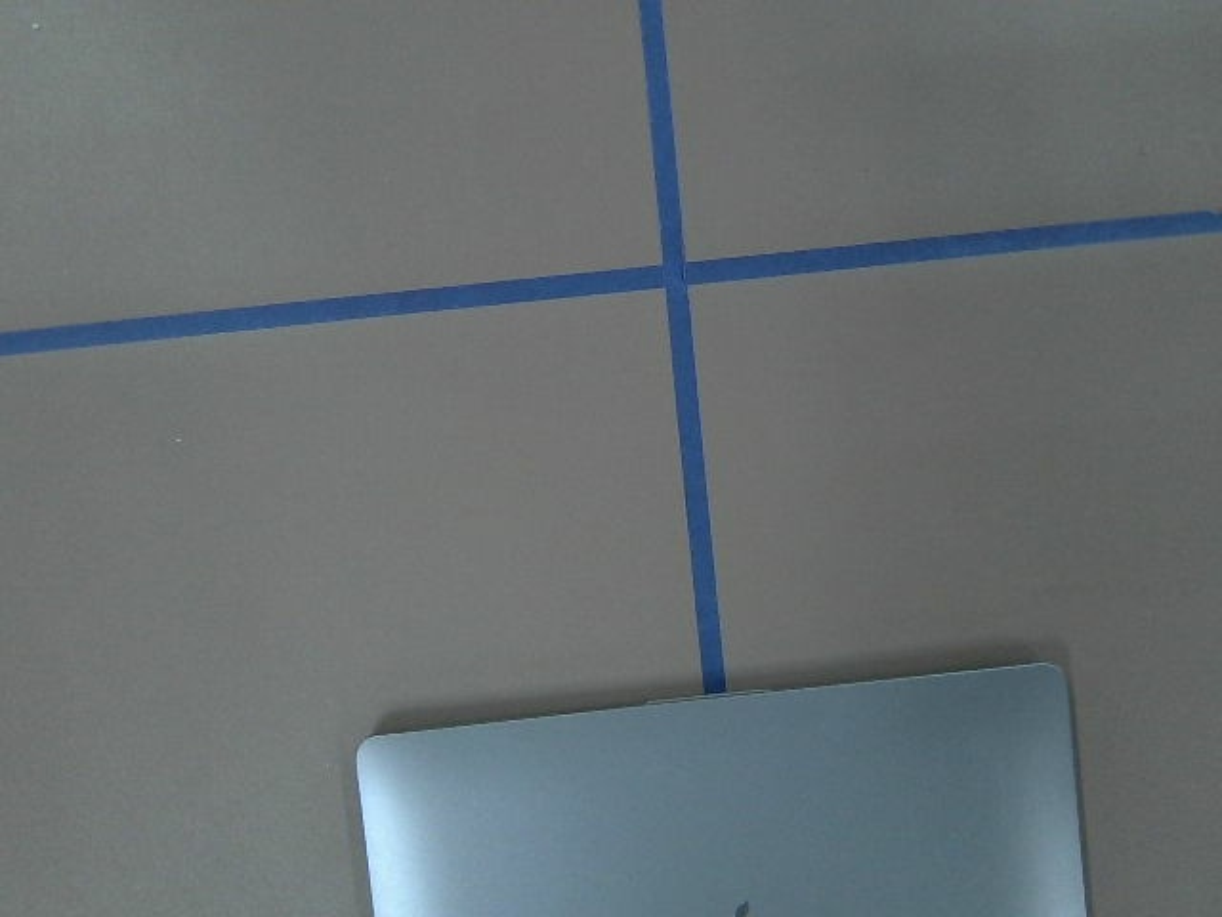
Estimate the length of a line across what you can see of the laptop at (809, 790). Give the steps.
Physical size ~ 30.8 cm
Edge pixels: (361, 790), (1075, 790)
Size in the image = 1075 - 361 = 714 px
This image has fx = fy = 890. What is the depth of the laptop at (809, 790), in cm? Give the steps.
Distance = focal length * physical size / size in the image = 890 * 30.8 / 714 = 38.4 cm
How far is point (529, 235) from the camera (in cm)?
38.5
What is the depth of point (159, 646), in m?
0.391
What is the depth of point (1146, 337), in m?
0.385
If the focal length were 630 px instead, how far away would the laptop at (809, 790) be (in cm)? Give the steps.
Distance = focal length * physical size / size in the image = 630 * 30.8 / 714 = 27.2 cm
